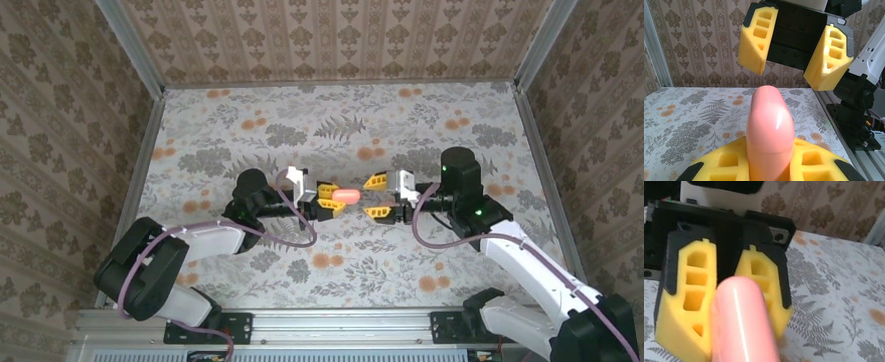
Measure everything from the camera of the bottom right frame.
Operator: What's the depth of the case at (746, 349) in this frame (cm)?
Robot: 11.5 centimetres.
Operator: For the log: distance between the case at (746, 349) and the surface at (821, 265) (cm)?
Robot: 58.1 centimetres.
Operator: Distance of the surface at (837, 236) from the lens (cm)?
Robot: 91.2 centimetres.
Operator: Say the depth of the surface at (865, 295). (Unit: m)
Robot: 0.646 metres.
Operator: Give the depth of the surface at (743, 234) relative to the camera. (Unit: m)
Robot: 0.180 metres.
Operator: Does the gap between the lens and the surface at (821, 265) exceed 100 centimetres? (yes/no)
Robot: No.
